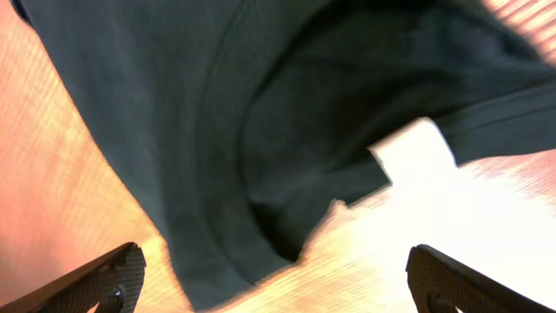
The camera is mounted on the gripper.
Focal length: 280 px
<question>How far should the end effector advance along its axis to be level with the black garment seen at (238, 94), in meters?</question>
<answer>0.102 m</answer>
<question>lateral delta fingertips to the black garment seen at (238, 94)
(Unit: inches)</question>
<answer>Left: 0.9 in</answer>
